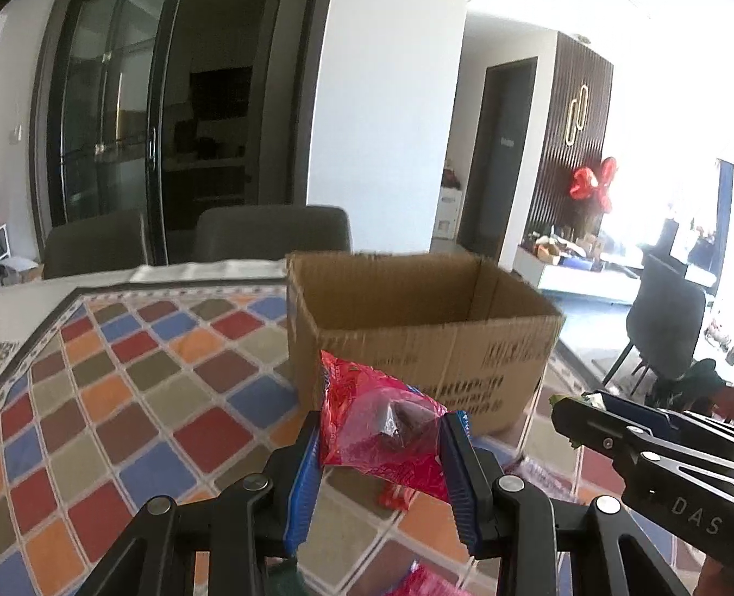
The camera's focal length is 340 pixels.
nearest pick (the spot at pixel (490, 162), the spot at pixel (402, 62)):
The spot at pixel (402, 62).
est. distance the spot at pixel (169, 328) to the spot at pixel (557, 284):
2.510 m.
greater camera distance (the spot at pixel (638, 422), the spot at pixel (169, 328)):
The spot at pixel (169, 328).
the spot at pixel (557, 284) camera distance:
2.249 m.
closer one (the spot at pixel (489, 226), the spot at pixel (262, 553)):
The spot at pixel (262, 553).
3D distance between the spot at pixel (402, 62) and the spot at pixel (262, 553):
1.563 m.
